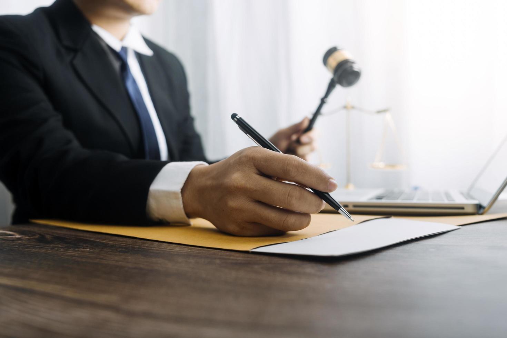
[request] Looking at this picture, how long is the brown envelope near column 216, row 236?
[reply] 34.9 centimeters.
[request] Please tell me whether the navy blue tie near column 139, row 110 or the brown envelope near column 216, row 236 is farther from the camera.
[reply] The navy blue tie.
